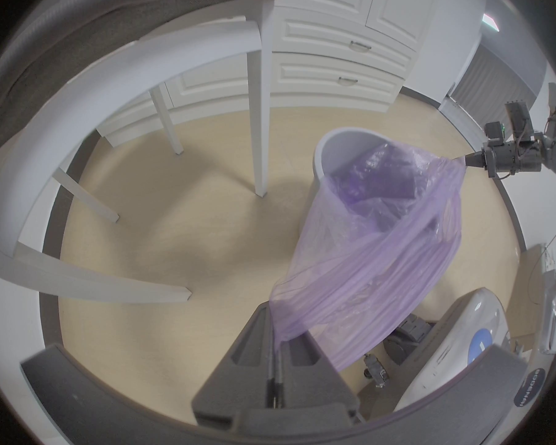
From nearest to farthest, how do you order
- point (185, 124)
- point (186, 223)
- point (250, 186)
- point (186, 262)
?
point (186, 262)
point (186, 223)
point (250, 186)
point (185, 124)

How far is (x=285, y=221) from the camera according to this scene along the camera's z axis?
422mm

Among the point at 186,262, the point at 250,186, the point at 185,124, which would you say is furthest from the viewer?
the point at 185,124

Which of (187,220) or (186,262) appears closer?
(186,262)

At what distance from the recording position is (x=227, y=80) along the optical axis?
0.48m

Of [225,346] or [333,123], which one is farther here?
[333,123]

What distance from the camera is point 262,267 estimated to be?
1.206 feet

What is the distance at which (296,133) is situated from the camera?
0.59 m

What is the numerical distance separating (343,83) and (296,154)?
502 millimetres

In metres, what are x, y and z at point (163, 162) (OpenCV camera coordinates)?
(-0.417, -0.219, 0.482)

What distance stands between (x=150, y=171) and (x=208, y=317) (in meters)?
0.53

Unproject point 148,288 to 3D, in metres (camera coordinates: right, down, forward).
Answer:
(-0.194, 0.099, 0.187)

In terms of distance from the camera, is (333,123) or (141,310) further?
(333,123)

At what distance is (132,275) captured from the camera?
320 mm

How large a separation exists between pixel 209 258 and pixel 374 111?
1158mm

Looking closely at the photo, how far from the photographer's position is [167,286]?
249 mm

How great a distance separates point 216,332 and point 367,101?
1205 millimetres

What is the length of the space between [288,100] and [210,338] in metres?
0.94

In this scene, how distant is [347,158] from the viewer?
274mm

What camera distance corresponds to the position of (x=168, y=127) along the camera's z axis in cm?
39.5

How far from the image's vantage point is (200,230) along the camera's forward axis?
0.39 metres

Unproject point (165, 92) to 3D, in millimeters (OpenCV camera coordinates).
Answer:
(-438, -513, 430)

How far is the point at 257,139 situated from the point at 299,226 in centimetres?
23.3
